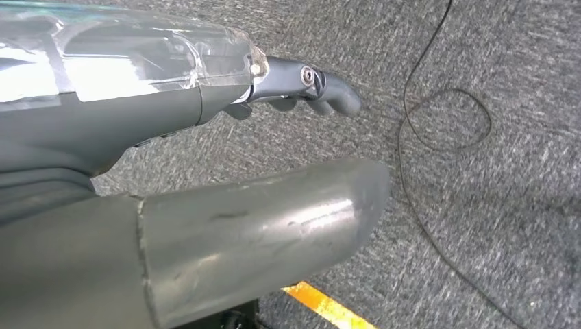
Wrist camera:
Give me the depth of the point at (x=131, y=171). Answer in a sentence.
Answer: The point at (x=131, y=171) is at a depth of 0.691 metres.
Give me the depth of the point at (x=489, y=166). Answer in a sentence.
Answer: The point at (x=489, y=166) is at a depth of 0.491 metres.
Give me the depth of the point at (x=506, y=243). Answer in a sentence.
Answer: The point at (x=506, y=243) is at a depth of 0.477 metres.
